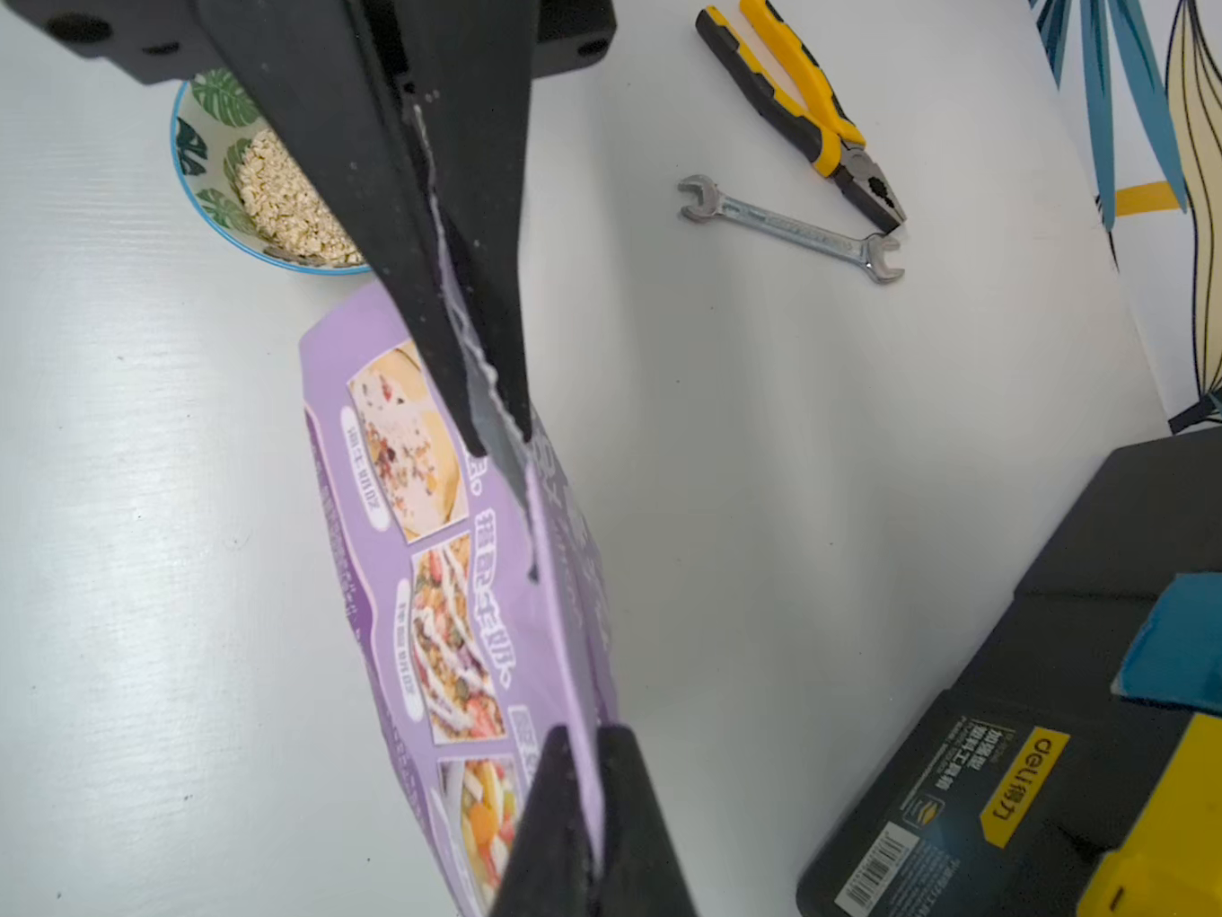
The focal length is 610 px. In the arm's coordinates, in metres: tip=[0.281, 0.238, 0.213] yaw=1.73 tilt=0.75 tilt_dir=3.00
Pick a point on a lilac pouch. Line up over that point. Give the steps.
Lilac pouch: pixel (467, 579)
Where the gripper would land: (475, 634)
Error right in the picture ≈ -0.017 m
Error up in the picture ≈ 0.025 m
Picture right, in the arm's axes = (cos(yaw), sin(yaw)) = (cos(1.73), sin(1.73)) = (-0.159, 0.987)
Picture up, in the arm's axes = (-sin(yaw), cos(yaw)) = (-0.987, -0.159)
Move = error right × picture right + error up × picture up = -0.017 × (-0.159, 0.987) + 0.025 × (-0.987, -0.159) = (-0.022, -0.021) m
Target = tip + move = (0.281, 0.238) + (-0.022, -0.021) = (0.259, 0.217) m
Length of the move = √((-0.022)² + (-0.021)²) = 0.030 m
Lined up before moving (within 0.02 m)? 0.030 ≥ 0.02, so no
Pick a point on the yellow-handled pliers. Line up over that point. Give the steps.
Yellow-handled pliers: pixel (813, 126)
Where the gripper would land: (475, 634)
Error right in the picture ≈ 0.189 m
Error up in the picture ≈ 0.279 m
Picture right, in the arm's axes = (cos(yaw), sin(yaw)) = (cos(1.73), sin(1.73)) = (-0.159, 0.987)
Picture up, in the arm's axes = (-sin(yaw), cos(yaw)) = (-0.987, -0.159)
Move = error right × picture right + error up × picture up = 0.189 × (-0.159, 0.987) + 0.279 × (-0.987, -0.159) = (-0.305, 0.142) m
Target = tip + move = (0.281, 0.238) + (-0.305, 0.142) = (-0.024, 0.380) m
Length of the move = √((-0.305)² + 0.142²) = 0.336 m
Lined up before moving (within 0.02 m)? 0.336 ≥ 0.02, so no
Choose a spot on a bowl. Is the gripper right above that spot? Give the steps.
Bowl: pixel (215, 115)
Where the gripper would land: (475, 634)
Error right in the picture ≈ -0.129 m
Error up in the picture ≈ 0.207 m
Picture right, in the arm's axes = (cos(yaw), sin(yaw)) = (cos(1.73), sin(1.73)) = (-0.159, 0.987)
Picture up, in the arm's axes = (-sin(yaw), cos(yaw)) = (-0.987, -0.159)
Move = error right × picture right + error up × picture up = -0.129 × (-0.159, 0.987) + 0.207 × (-0.987, -0.159) = (-0.184, -0.160) m
Target = tip + move = (0.281, 0.238) + (-0.184, -0.160) = (0.097, 0.078) m
Length of the move = √((-0.184)² + (-0.160)²) = 0.244 m
Lined up (within 0.02 m)? 0.244 ≥ 0.02, so no
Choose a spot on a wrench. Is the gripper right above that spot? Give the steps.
Wrench: pixel (712, 205)
Where the gripper would land: (475, 634)
Error right in the picture ≈ 0.125 m
Error up in the picture ≈ 0.225 m
Picture right, in the arm's axes = (cos(yaw), sin(yaw)) = (cos(1.73), sin(1.73)) = (-0.159, 0.987)
Picture up, in the arm's axes = (-sin(yaw), cos(yaw)) = (-0.987, -0.159)
Move = error right × picture right + error up × picture up = 0.125 × (-0.159, 0.987) + 0.225 × (-0.987, -0.159) = (-0.242, 0.088) m
Target = tip + move = (0.281, 0.238) + (-0.242, 0.088) = (0.039, 0.326) m
Length of the move = √((-0.242)² + 0.088²) = 0.258 m
Lined up (within 0.02 m)? 0.258 ≥ 0.02, so no
